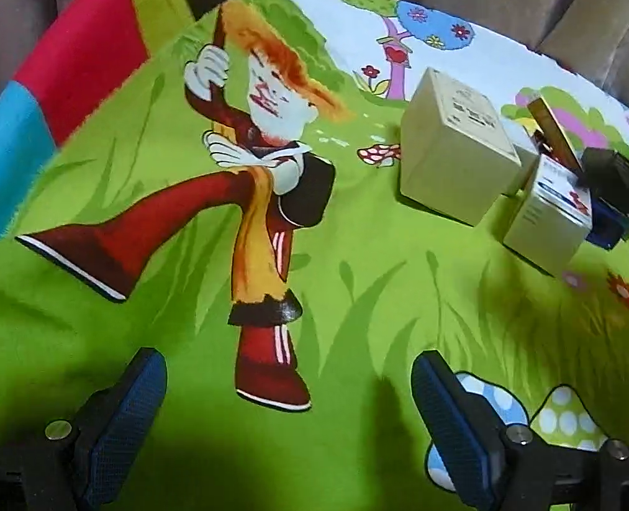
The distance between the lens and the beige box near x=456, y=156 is 0.184 m.
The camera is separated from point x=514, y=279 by 0.186 m.
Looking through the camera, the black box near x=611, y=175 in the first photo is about 0.212 m away.
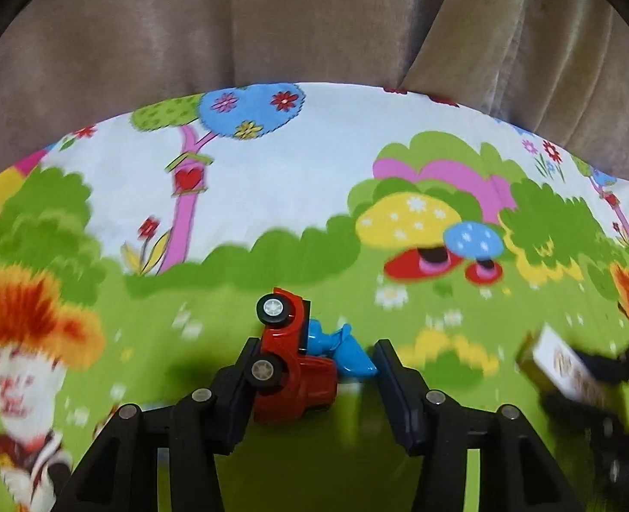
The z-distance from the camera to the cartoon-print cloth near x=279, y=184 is 0.197 m.
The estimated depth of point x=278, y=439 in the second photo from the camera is 0.093 m.
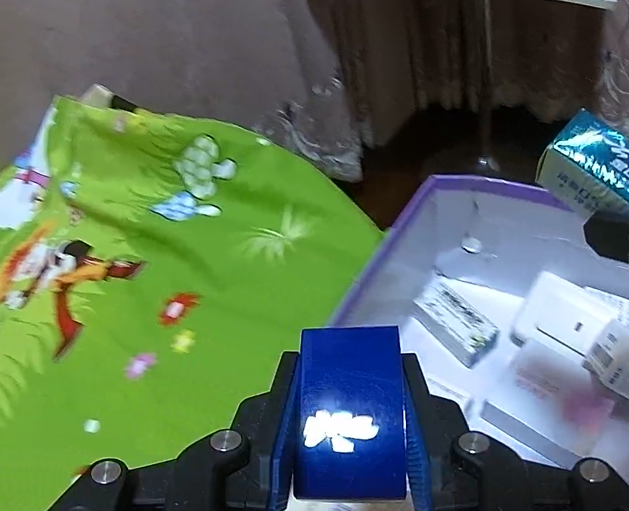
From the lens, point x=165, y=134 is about 0.352 m away.
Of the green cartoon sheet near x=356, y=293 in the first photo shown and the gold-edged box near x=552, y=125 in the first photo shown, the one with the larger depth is the gold-edged box.
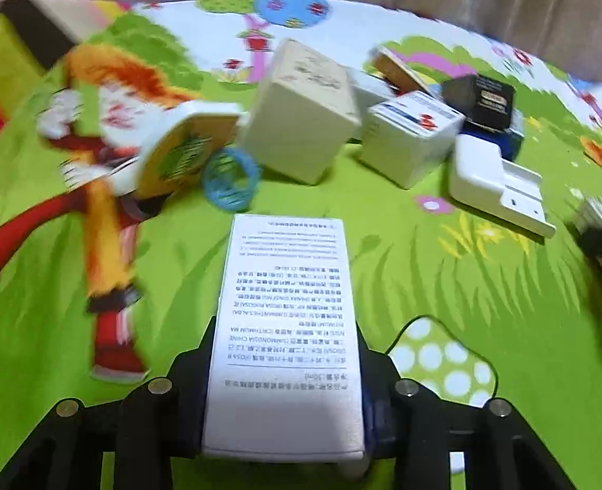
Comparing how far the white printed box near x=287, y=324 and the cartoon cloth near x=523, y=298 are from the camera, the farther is the cartoon cloth.
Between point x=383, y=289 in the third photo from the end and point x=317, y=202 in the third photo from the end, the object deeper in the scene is point x=317, y=202 in the third photo from the end.
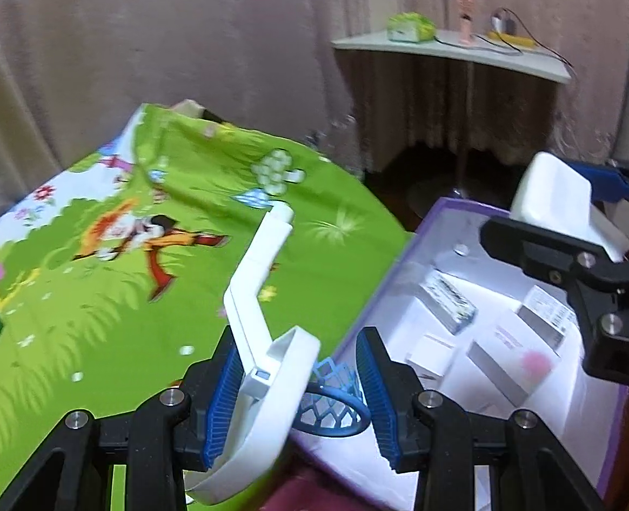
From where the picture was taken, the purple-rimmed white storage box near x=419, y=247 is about 0.327 m away.
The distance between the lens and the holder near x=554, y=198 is 0.111 m.
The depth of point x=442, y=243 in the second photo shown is 0.176 m.
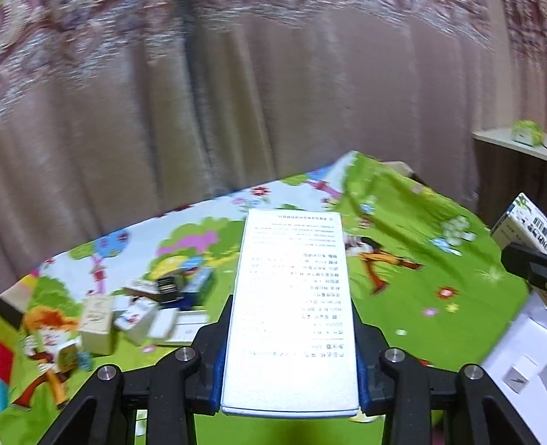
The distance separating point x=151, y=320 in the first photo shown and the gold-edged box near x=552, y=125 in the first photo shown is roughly 0.285 m.
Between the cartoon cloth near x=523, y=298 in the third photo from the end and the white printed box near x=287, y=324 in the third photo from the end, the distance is 0.135 m.
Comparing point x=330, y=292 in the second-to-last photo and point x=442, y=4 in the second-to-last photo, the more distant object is point x=442, y=4 in the second-to-last photo.
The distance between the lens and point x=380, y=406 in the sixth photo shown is 0.059 m.
